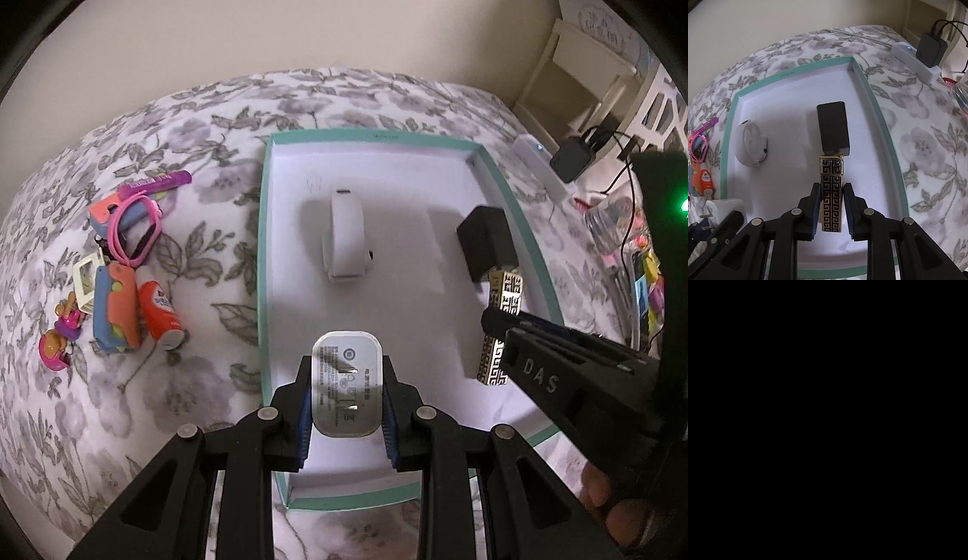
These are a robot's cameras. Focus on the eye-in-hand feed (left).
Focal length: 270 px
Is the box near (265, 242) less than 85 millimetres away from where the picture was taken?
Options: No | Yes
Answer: No
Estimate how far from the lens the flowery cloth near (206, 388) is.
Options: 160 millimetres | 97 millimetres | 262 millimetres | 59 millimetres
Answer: 160 millimetres
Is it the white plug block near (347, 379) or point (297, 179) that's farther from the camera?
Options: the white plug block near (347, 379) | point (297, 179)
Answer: point (297, 179)
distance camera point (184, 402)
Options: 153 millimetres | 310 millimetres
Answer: 153 millimetres
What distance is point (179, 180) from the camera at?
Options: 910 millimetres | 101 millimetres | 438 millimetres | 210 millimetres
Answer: 210 millimetres
